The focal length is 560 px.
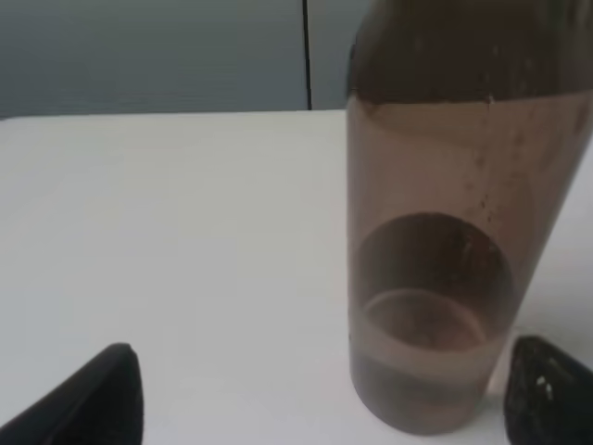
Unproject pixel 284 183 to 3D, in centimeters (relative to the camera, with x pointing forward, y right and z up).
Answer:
(35.3, -0.7, 2.3)

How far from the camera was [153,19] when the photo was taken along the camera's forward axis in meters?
0.559

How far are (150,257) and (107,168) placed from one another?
0.090 metres

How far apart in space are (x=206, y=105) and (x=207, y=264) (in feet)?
1.167

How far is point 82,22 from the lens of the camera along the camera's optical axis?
1.853 ft

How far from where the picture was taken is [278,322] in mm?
280

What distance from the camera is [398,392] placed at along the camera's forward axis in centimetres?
22.3

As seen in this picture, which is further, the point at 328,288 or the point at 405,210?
the point at 328,288

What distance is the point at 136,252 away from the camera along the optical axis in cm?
31.8

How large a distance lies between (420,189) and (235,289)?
0.162m

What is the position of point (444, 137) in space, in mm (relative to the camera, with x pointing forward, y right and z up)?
(145, 38, 21)

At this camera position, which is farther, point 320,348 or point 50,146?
point 50,146

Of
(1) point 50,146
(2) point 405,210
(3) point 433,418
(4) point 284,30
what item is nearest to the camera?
(2) point 405,210

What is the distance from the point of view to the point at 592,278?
0.948 feet

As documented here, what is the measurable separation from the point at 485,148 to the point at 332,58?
1.509ft

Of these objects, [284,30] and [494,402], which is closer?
[494,402]

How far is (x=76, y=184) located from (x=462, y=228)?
0.904 ft

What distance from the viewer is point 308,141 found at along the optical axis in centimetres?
38.2

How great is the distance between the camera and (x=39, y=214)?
34.3 centimetres

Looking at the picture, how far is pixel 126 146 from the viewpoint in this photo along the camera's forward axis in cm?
38.8

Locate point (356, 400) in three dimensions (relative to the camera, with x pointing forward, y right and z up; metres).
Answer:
(0.250, 0.027, -0.080)

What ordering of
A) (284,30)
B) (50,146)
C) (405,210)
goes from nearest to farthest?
(405,210) < (50,146) < (284,30)

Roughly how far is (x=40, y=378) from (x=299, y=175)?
18.4 centimetres
